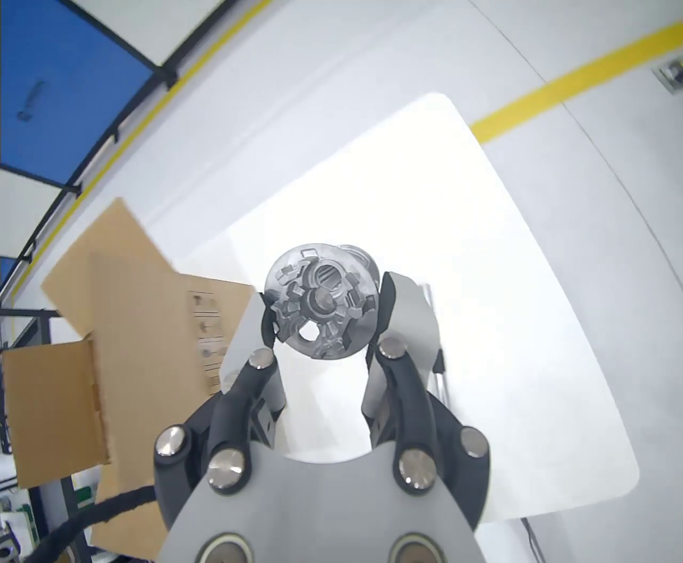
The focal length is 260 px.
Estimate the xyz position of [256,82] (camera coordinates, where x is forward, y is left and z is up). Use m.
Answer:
(1.500, 0.472, 1.197)

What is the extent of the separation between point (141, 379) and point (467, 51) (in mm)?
1492

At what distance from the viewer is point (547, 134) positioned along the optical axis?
842 millimetres

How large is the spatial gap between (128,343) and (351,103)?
134.9cm

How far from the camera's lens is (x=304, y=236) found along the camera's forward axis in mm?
462

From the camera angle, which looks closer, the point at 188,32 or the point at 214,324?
the point at 214,324

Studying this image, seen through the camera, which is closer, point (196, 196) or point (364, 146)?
point (364, 146)

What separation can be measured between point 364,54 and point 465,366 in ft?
4.921

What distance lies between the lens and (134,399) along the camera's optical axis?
237 millimetres

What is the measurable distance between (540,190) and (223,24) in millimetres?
2360

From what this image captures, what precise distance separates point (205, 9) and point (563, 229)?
2.476 m

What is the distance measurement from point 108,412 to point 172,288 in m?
0.152

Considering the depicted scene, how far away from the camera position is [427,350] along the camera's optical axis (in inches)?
3.54

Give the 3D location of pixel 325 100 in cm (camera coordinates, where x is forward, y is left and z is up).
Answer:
(126.7, 4.5, 90.9)

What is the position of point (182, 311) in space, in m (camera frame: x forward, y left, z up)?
(0.326, 0.194, -0.041)

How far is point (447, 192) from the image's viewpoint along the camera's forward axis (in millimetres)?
369

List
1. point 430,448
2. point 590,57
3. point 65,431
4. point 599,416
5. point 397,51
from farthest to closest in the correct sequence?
point 397,51
point 590,57
point 65,431
point 599,416
point 430,448

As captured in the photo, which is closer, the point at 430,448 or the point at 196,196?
the point at 430,448

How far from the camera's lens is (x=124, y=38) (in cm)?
155.4

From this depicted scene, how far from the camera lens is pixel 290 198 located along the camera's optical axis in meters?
0.484

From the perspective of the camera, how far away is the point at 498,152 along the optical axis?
2.974 feet

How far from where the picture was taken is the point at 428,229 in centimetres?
37.6

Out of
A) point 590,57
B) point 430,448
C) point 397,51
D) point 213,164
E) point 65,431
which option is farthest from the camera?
point 213,164
